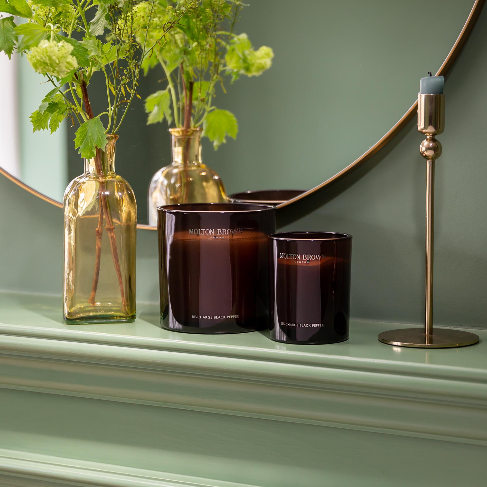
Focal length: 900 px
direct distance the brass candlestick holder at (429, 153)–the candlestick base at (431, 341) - 18.1 centimetres
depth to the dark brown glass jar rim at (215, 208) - 98.3 centimetres
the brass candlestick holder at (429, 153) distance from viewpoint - 87.3 centimetres
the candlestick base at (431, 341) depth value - 87.1 centimetres
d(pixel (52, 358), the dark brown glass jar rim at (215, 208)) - 23.5 centimetres
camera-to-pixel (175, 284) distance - 91.7 centimetres
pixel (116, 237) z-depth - 96.7 centimetres
